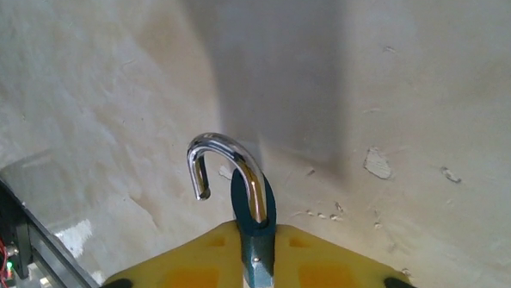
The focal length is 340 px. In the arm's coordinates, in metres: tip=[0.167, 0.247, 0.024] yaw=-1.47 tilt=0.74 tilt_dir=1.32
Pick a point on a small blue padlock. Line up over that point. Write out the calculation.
Small blue padlock: at (259, 245)
Going straight down, the gripper lands at: (257, 243)
Error right in the picture ~ 0.004 m
Error up in the picture ~ 0.004 m
Picture right, in the arm's axes = (cos(yaw), sin(yaw)) = (cos(-1.47), sin(-1.47)) = (0.101, -0.995)
Picture up, in the arm's axes = (-sin(yaw), cos(yaw)) = (0.995, 0.101)
Move = error right * picture right + error up * picture up = 0.004 * (0.101, -0.995) + 0.004 * (0.995, 0.101) = (0.004, -0.004) m
Target = tip + move = (0.167, 0.247) + (0.004, -0.004) = (0.171, 0.243) m
Length of the move = sqrt(0.004**2 + (-0.004)**2) = 0.006 m
Lined up to begin with (within 0.02 m)? 0.006 < 0.02, so yes
